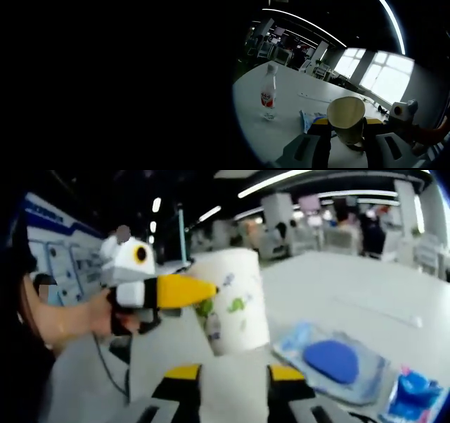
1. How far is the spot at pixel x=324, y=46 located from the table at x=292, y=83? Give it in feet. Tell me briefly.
About 19 feet, straight-line.
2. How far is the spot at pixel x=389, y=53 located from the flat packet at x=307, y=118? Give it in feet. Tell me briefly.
About 10 feet, straight-line.
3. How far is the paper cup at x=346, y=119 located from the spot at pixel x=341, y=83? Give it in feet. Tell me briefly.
About 9 feet, straight-line.
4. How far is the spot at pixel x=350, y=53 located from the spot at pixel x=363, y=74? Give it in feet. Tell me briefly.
About 6 feet, straight-line.
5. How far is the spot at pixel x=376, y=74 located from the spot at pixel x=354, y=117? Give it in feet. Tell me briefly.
About 9 feet, straight-line.
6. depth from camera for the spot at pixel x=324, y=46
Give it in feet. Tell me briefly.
Looks like 17 feet.
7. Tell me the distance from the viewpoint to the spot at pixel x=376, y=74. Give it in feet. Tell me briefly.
It's 9 feet away.
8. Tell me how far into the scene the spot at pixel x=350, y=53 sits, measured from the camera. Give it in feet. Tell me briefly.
13 feet, roughly.
